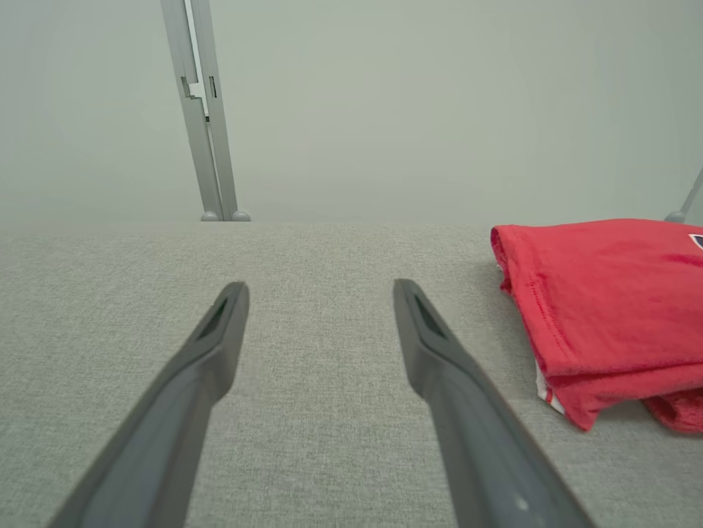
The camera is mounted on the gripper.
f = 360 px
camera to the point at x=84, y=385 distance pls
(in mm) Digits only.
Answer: 215
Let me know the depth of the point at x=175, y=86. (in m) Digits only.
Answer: 0.629
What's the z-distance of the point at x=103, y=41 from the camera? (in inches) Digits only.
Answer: 22.8
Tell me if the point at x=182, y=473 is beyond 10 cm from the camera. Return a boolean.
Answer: false
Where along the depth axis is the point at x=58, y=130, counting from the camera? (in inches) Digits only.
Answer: 25.5
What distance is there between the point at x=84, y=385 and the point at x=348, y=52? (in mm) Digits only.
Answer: 632
